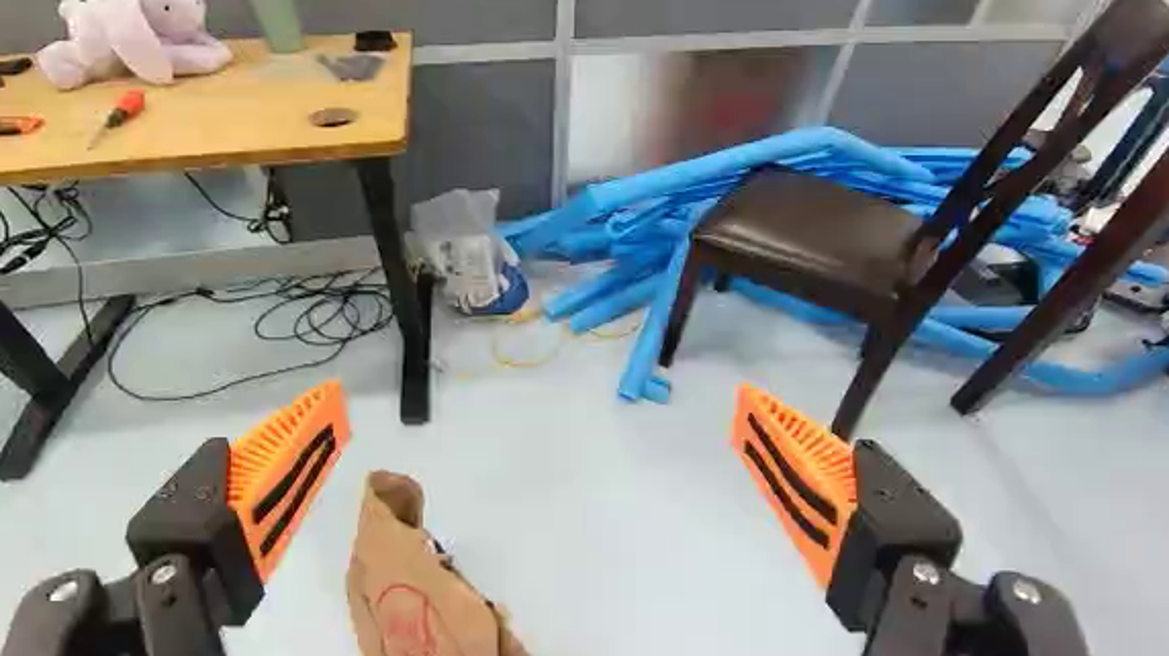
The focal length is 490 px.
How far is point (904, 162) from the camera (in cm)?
143.1
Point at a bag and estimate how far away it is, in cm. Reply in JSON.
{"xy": [440, 630], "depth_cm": 64.0}
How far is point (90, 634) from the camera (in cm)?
9.8
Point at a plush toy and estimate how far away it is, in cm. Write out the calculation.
Position in the image: (135, 31)
Edge pixels: (50, 83), (203, 1)
Size in the image = sqrt((203 - 50)^2 + (83 - 1)^2) = 174 px
Actual size ≈ 29.2 cm
Depth = focal length * actual size / size in the image = 490 * 29.2 / 174 = 82.2 cm
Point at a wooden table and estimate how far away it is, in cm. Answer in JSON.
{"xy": [309, 131], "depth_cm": 72.3}
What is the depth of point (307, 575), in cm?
91.6
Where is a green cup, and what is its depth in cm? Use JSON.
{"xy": [266, 1], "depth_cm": 91.7}
